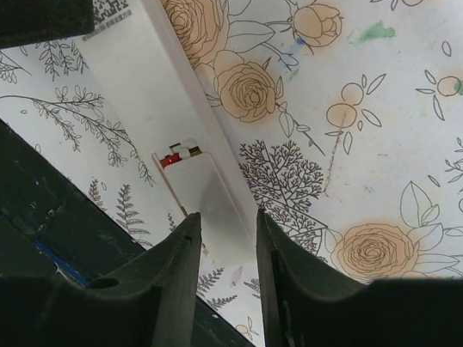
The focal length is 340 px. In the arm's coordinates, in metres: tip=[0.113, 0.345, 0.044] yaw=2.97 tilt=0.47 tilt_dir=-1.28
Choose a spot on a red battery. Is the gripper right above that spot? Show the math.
Red battery: pixel (175, 155)
Where the gripper would land: (233, 210)
Gap right in the picture ≈ -0.026 m
Gap up in the picture ≈ 0.025 m
Picture right, in the arm's axes = (cos(yaw), sin(yaw)) = (cos(2.97), sin(2.97)) = (-0.985, 0.171)
Picture up, in the arm's axes = (-sin(yaw), cos(yaw)) = (-0.171, -0.985)
Move = gap right × picture right + gap up × picture up = -0.026 × (-0.985, 0.171) + 0.025 × (-0.171, -0.985) = (0.021, -0.029) m
Goal = tip + move = (0.113, 0.345) + (0.021, -0.029) = (0.134, 0.316) m
Length of the move = √(0.021² + (-0.029)²) = 0.036 m
Lined up (within 0.02 m)? 0.036 ≥ 0.02, so no
